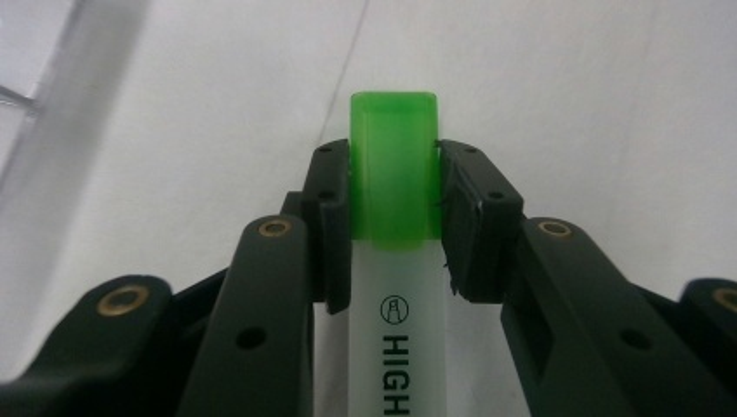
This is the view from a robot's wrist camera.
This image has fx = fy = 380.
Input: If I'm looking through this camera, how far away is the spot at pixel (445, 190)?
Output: 0.09 m.
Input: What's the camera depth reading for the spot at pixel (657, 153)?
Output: 0.12 m.
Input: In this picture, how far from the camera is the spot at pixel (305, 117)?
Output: 0.12 m.
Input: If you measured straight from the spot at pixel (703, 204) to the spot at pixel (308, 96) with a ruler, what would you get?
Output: 0.13 m.
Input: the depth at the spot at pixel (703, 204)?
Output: 0.11 m.
